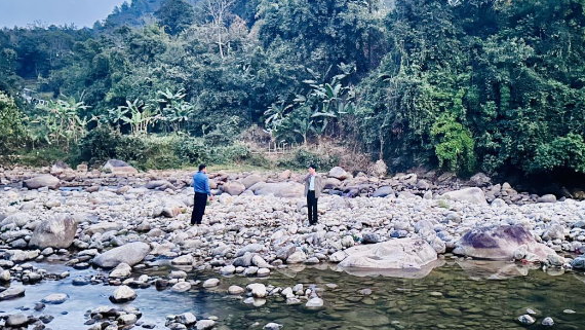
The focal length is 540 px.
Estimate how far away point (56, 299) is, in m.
7.363
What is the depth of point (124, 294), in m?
7.441
